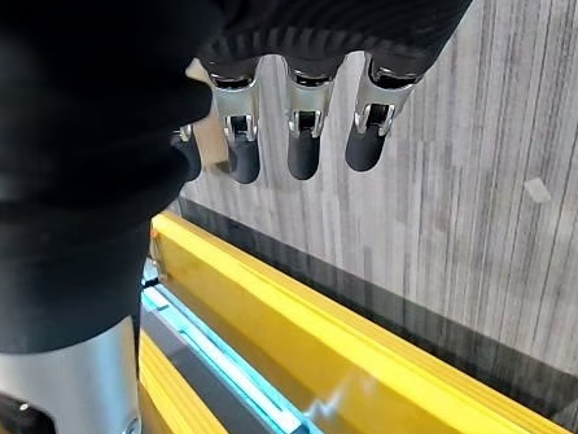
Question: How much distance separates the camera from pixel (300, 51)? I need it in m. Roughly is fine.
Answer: Maybe 0.09 meters.

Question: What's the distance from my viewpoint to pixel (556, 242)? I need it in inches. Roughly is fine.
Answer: Approximately 24 inches.

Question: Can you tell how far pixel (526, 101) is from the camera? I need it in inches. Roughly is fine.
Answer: I'd say 22 inches.

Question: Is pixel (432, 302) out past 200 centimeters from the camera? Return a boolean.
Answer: false

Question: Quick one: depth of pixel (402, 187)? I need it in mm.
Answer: About 765 millimeters from the camera.

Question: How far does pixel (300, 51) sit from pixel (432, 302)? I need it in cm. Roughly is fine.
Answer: Approximately 80 centimeters.

